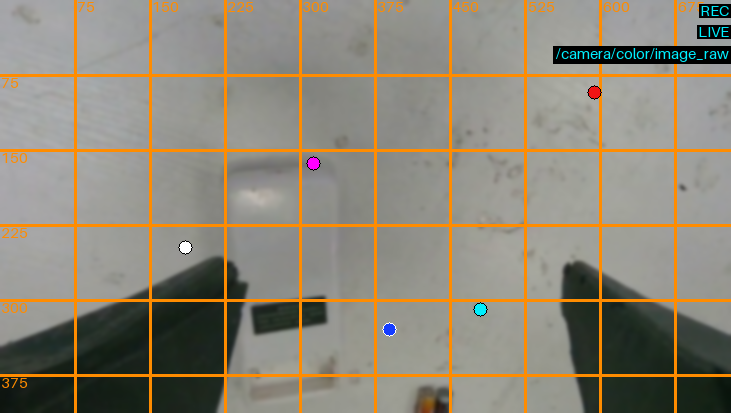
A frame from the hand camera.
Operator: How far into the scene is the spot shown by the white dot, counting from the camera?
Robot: The distance between the lens and the spot shown by the white dot is 27.5 cm.
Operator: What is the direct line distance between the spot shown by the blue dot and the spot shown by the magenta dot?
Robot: The distance separating the spot shown by the blue dot and the spot shown by the magenta dot is roughly 11.3 cm.
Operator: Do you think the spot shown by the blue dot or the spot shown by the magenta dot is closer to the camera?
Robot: Depth-wise, of the spot shown by the blue dot and the spot shown by the magenta dot, the nearer is the spot shown by the magenta dot.
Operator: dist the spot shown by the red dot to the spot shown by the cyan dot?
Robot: The 3D distance between the spot shown by the red dot and the spot shown by the cyan dot comes to 14.5 cm.
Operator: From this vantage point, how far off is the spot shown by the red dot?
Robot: The range from the camera to the spot shown by the red dot is 29.3 cm.
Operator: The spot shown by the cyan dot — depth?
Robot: The range from the camera to the spot shown by the cyan dot is 33.0 cm.
